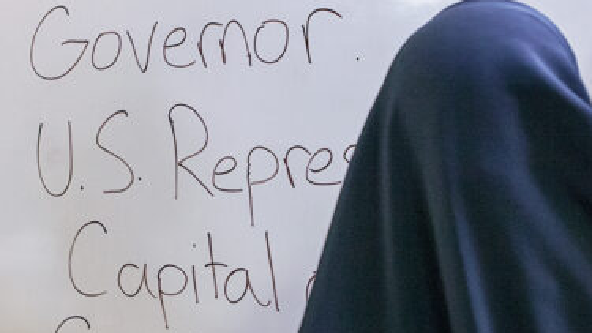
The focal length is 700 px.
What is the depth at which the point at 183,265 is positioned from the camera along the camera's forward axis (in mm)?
958

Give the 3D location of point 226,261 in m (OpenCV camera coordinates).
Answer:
(-0.09, 0.13, 0.94)

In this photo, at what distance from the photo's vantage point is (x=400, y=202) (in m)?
0.52

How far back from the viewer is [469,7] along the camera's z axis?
537 mm

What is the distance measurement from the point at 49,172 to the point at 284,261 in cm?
37

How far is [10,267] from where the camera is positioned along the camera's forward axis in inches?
40.1

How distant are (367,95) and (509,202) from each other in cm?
43

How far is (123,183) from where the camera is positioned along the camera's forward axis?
3.20ft

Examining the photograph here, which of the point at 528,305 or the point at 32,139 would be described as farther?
the point at 32,139

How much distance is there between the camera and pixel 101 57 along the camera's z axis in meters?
0.98

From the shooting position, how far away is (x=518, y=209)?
19.6 inches

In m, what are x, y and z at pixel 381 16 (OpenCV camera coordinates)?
(0.11, -0.19, 0.90)

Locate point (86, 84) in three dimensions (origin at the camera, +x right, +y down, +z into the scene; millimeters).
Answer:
(-301, -118, 984)

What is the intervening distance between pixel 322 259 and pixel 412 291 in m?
0.07

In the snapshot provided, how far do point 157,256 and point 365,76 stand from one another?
378 mm

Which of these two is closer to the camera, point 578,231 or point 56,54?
point 578,231

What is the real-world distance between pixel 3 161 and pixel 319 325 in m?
0.68

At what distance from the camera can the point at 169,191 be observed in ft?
3.15

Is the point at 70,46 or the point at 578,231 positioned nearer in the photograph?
the point at 578,231

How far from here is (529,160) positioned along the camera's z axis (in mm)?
510

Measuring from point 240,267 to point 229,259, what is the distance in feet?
0.06
